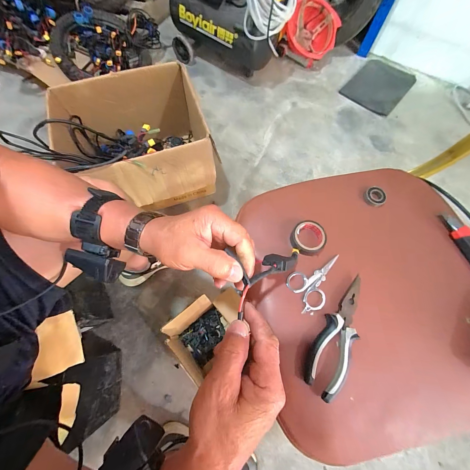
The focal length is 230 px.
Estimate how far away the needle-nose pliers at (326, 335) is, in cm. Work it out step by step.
Edges: (360, 280), (321, 395)
True size parallel to the image plane ≈ 15.9 cm
Size in the image = √((360 − 321)² + (395 − 280)²) = 121 px
Depth = focal length × true size ÷ size in the image = 230 × 15.9 ÷ 121 = 30.2 cm
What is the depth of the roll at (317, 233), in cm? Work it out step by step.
Edges: (289, 238), (326, 238)
True size parallel to the image plane ≈ 5.6 cm
Size in the image = 326 − 289 = 37 px
Depth = focal length × true size ÷ size in the image = 230 × 5.6 ÷ 37 = 34.8 cm
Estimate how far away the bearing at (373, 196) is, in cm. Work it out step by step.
Edges: (363, 196), (386, 196)
True size parallel to the image plane ≈ 3.9 cm
Size in the image = 386 − 363 = 23 px
Depth = focal length × true size ÷ size in the image = 230 × 3.9 ÷ 23 = 39.0 cm
